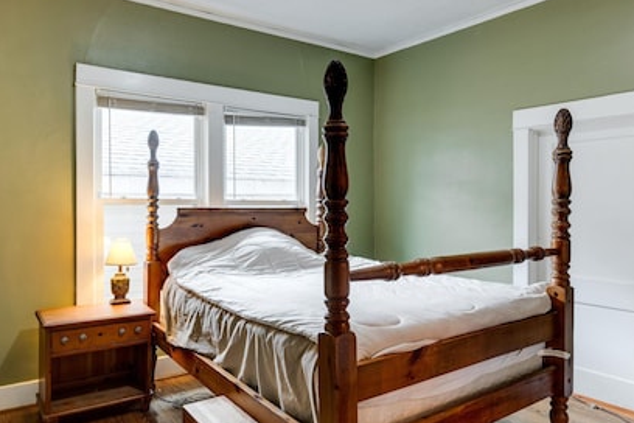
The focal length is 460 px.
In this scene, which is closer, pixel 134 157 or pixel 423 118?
pixel 134 157

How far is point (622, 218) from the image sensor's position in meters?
3.20

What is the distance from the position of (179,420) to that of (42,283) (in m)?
1.24

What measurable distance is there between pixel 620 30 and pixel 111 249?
137 inches

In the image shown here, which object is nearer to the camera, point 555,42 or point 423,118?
point 555,42

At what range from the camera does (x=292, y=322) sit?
173 centimetres

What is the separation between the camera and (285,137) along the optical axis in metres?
4.03

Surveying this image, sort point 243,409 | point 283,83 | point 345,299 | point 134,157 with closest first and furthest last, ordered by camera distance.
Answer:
point 345,299
point 243,409
point 134,157
point 283,83

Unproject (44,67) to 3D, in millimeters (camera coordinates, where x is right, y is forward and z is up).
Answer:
(-1767, 2818, 931)

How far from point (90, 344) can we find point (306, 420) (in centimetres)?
160

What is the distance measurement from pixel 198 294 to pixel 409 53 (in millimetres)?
3030

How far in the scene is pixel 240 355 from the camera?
6.56 ft

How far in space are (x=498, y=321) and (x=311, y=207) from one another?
2255 mm

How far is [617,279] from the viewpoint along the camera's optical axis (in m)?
3.24

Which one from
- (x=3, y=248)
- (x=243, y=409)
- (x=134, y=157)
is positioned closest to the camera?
(x=243, y=409)

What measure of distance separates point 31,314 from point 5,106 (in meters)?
1.33

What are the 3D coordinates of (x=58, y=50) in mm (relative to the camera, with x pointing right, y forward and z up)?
(-1702, 2868, 1057)

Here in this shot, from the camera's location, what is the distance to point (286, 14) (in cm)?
361

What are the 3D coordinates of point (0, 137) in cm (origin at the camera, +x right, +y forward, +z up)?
(-196, 267, 46)

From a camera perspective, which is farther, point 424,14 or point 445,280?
point 424,14

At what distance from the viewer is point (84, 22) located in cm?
296

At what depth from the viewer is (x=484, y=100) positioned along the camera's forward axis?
378 cm

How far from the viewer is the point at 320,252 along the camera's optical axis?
384 cm
